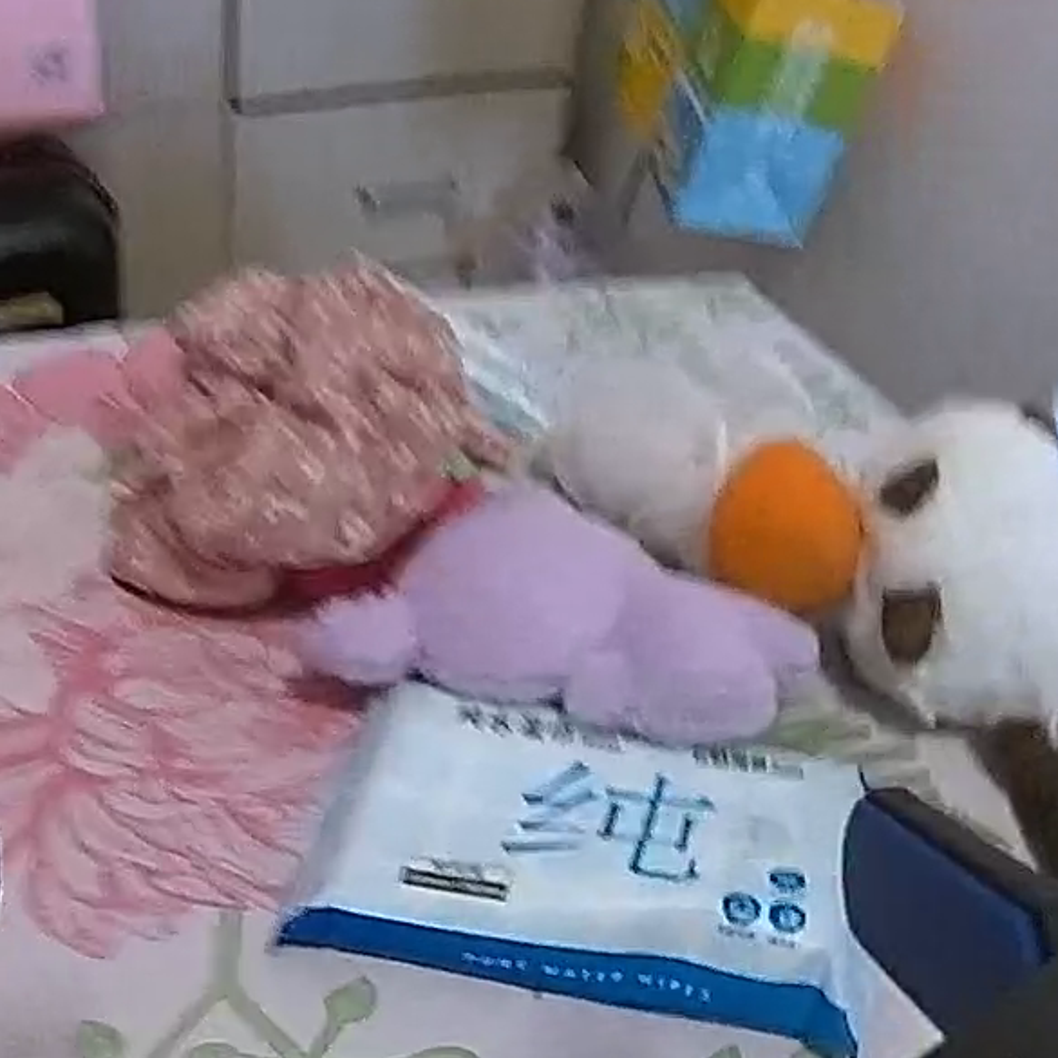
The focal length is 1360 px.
Next: overall length of the lilac plush toy.
Answer: 10.4 cm.
I'm trying to figure out if the black case or the lilac plush toy is closer to the camera. Which?
Answer: The lilac plush toy.
